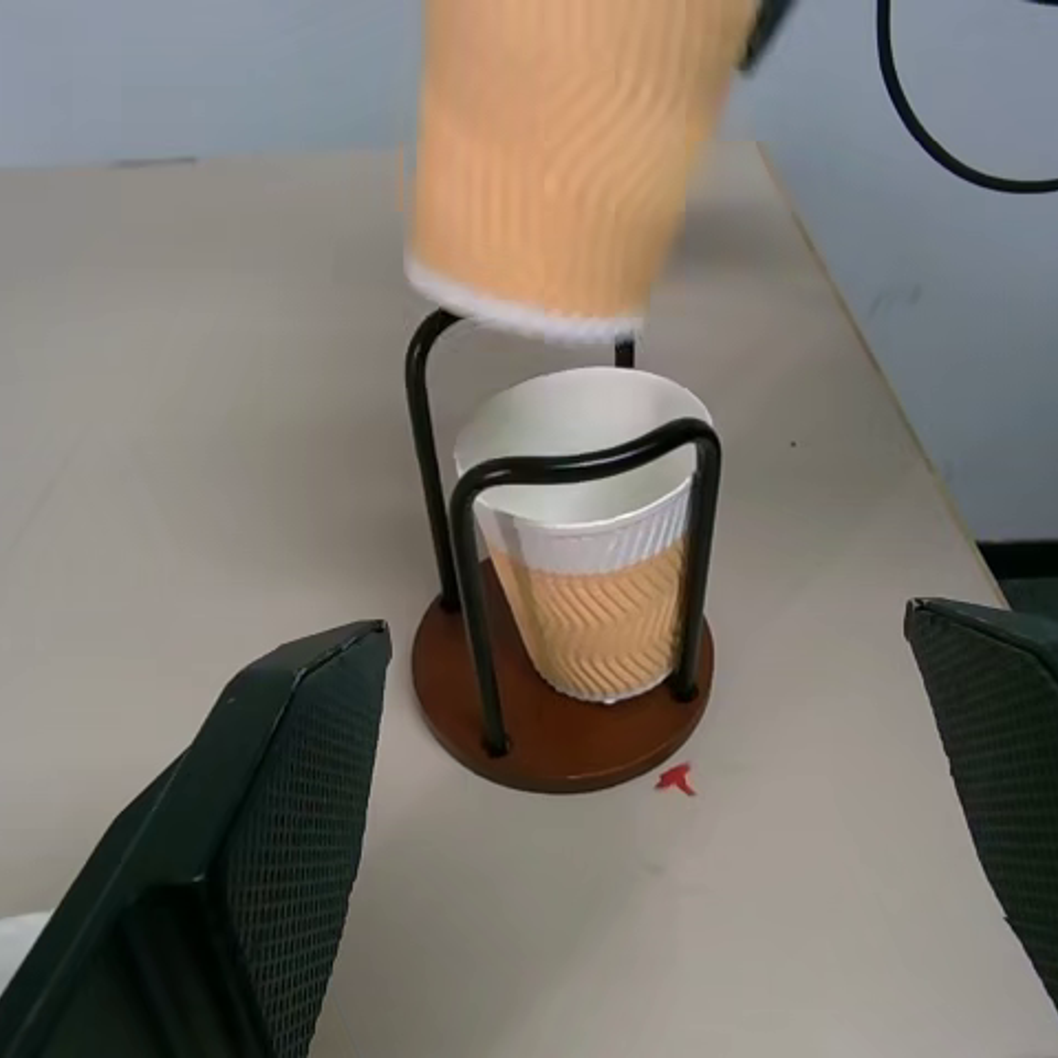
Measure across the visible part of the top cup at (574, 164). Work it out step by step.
Real size ≈ 6.0 cm
Edges: (418, 154), (690, 173)
Apparent size = √((690 - 418)² + (173 - 154)²) = 273 px
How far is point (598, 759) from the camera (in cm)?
27.2
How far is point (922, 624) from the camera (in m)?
0.102
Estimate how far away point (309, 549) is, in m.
0.344
